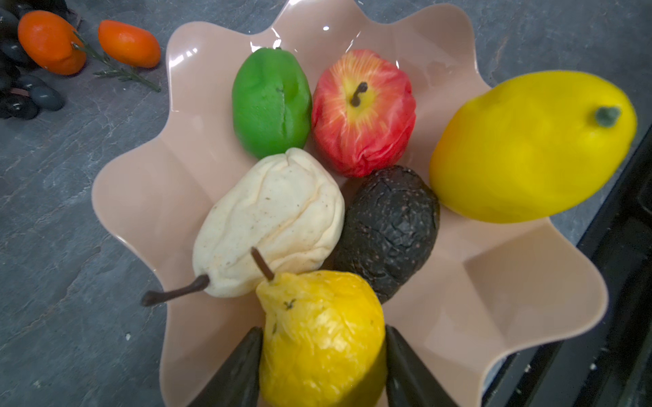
The range from the camera to the smooth yellow lemon located at [533, 146] is 0.092 m.
In this camera frame, the fingers aim at the smooth yellow lemon located at [533, 146] once they move up.
Straight-line range from the fingertips to the red apple: 0.117 m.
To grasp the smooth yellow lemon located at [533, 146], the jaws have to slide right.
